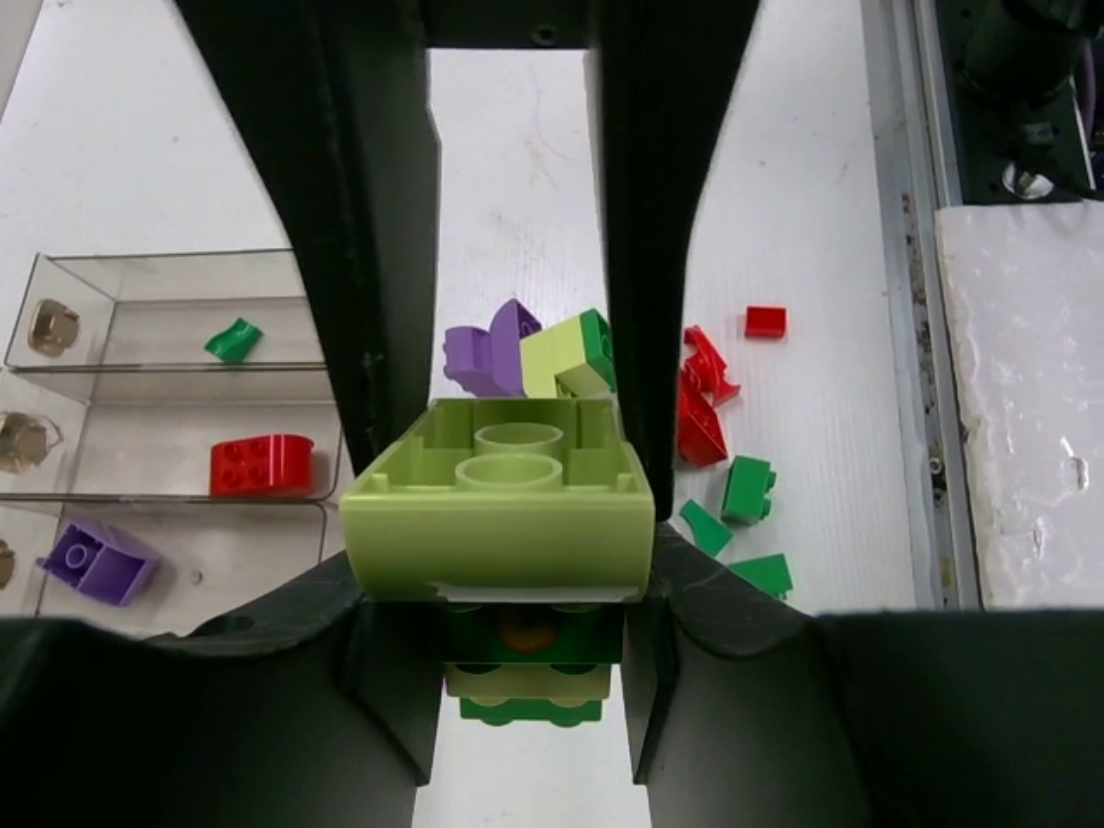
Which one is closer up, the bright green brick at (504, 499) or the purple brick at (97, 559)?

the bright green brick

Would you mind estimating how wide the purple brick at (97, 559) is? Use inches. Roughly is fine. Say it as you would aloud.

two inches

